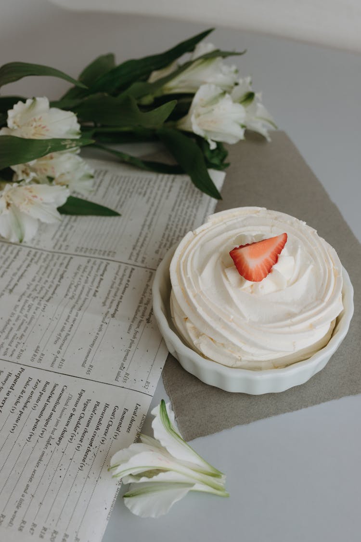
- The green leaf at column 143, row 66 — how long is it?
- 109 millimetres.
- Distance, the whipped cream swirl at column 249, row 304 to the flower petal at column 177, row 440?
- 85 millimetres.
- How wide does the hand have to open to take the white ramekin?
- 98 millimetres.
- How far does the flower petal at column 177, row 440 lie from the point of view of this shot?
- 445 millimetres.
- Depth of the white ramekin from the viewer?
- 463 millimetres.
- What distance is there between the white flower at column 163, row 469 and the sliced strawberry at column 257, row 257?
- 127 millimetres.
